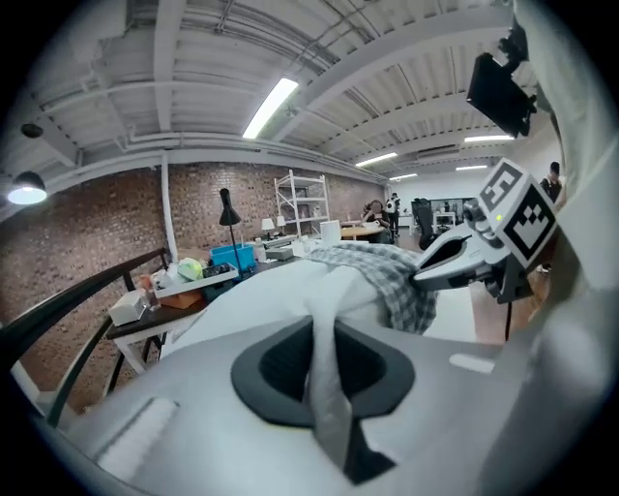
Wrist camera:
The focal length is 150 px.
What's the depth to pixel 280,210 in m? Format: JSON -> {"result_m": 3.14}
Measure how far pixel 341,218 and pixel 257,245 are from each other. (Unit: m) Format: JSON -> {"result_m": 3.96}
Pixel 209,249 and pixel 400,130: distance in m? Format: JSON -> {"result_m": 4.95}
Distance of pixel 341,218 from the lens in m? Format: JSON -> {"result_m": 4.71}
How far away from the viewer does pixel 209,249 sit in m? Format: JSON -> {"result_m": 2.30}
